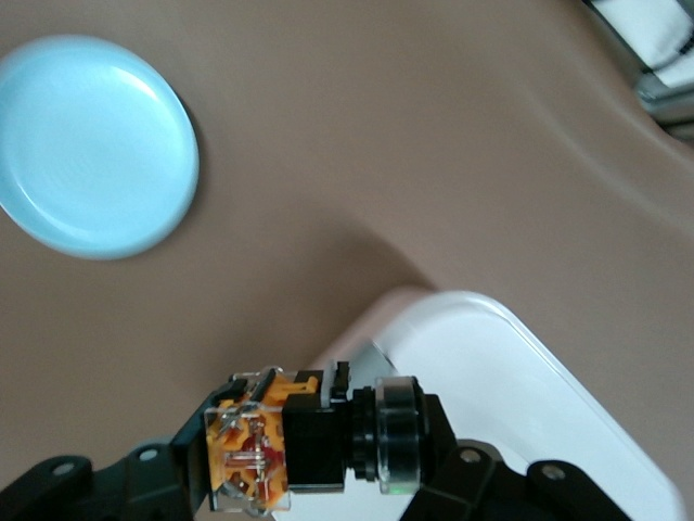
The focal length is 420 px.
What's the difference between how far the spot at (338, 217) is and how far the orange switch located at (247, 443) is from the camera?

31 cm

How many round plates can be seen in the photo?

Just one

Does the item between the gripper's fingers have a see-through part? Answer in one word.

Yes

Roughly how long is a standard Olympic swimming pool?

A standard Olympic swimming pool is 50 metres long.

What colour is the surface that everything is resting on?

The surface is brownish beige.

